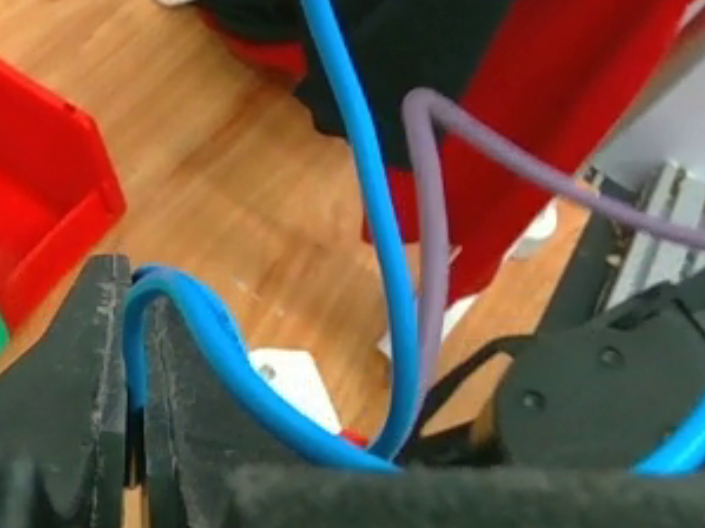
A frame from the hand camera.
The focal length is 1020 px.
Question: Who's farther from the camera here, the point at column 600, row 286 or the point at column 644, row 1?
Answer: The point at column 600, row 286.

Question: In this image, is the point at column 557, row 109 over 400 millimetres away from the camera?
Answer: Yes.

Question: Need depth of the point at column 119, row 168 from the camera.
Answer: 667 millimetres.

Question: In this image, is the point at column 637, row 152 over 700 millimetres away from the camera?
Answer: Yes.

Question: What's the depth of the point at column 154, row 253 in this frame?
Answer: 642 millimetres.

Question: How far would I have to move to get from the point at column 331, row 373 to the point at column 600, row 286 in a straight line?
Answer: 254 millimetres.

